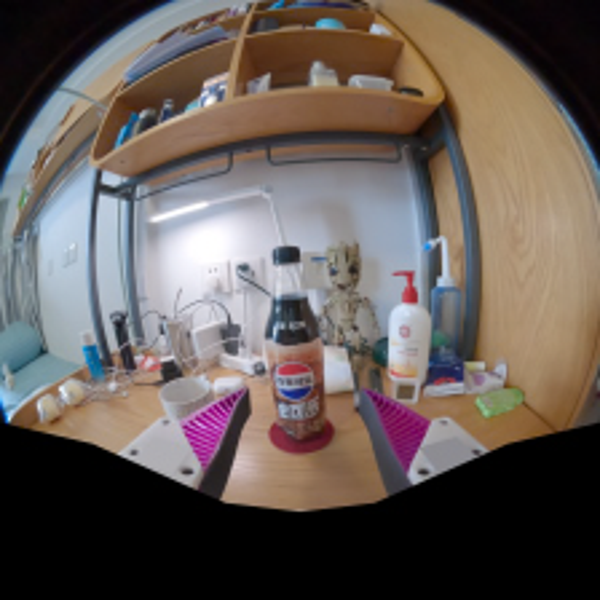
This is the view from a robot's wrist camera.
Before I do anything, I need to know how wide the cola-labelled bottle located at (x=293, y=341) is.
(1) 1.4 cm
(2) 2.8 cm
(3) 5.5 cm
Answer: (3) 5.5 cm
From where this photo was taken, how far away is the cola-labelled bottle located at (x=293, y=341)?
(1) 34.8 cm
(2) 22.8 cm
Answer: (2) 22.8 cm
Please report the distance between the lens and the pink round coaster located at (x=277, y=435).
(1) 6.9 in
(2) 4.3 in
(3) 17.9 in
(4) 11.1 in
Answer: (4) 11.1 in
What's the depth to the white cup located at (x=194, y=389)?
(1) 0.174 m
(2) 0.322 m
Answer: (2) 0.322 m
